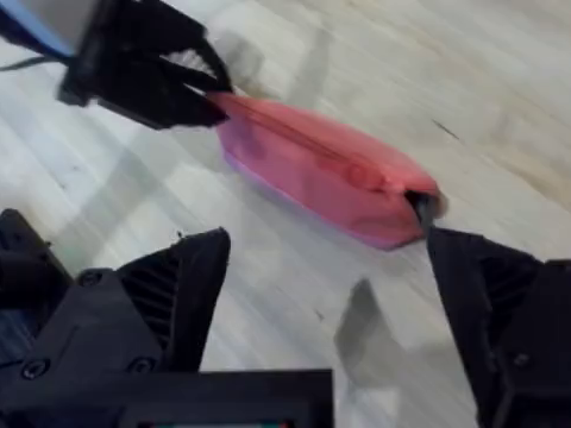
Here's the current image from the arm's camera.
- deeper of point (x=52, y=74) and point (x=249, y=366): point (x=52, y=74)
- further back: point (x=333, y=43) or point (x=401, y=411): point (x=333, y=43)
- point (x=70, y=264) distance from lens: 52.5 cm
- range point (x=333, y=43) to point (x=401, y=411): 36.6 cm
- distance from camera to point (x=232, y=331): 43.6 cm
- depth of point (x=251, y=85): 48.4 cm
